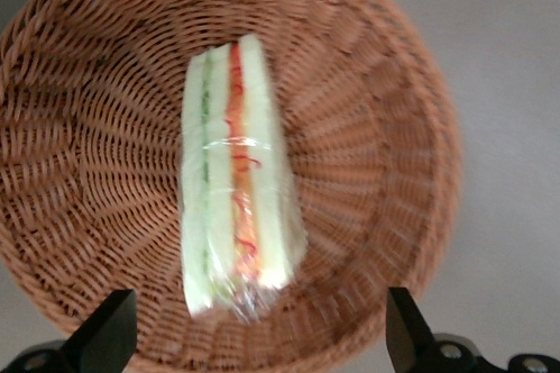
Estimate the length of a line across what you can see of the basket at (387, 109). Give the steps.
True size ≈ 29.1 cm
Opposite edges: (3, 34), (430, 275)
Apparent size = √((430 - 3)² + (275 - 34)²) = 490 px
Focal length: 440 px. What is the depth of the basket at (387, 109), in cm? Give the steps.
Distance = focal length · true size / apparent size = 440 · 29.1 / 490 = 26.1 cm
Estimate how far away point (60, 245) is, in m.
0.293
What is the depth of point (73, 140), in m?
0.303
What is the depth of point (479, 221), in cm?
33.2
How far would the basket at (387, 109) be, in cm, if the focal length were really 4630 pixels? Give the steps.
Distance = focal length · true size / apparent size = 4630 · 29.1 / 490 = 275.0 cm
